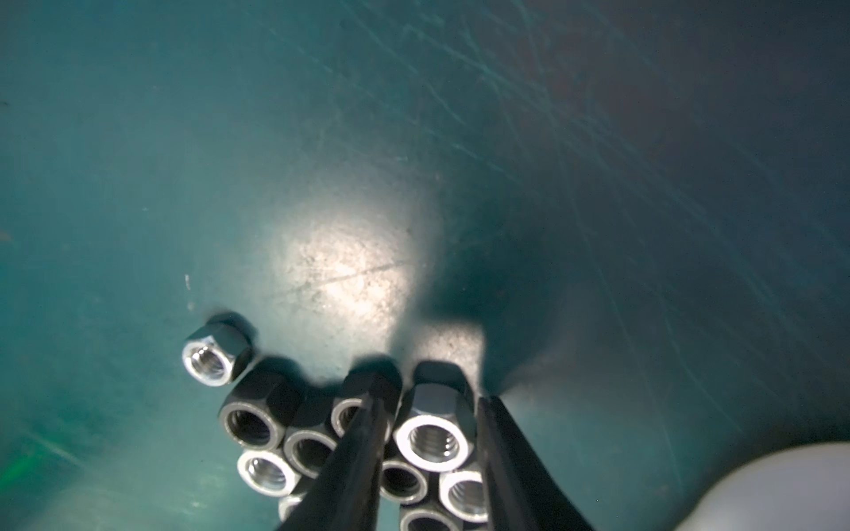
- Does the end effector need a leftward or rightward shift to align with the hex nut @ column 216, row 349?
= left
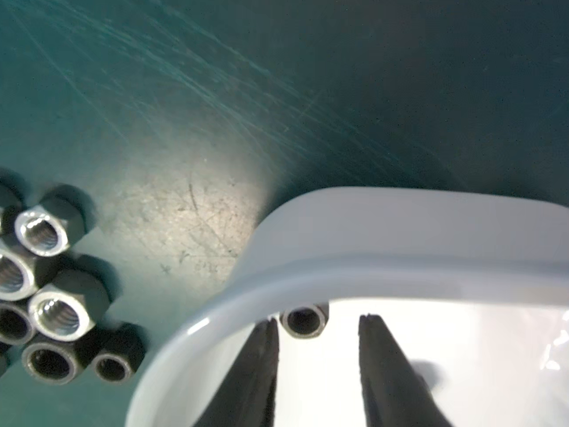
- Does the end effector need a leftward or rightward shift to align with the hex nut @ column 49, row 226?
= left
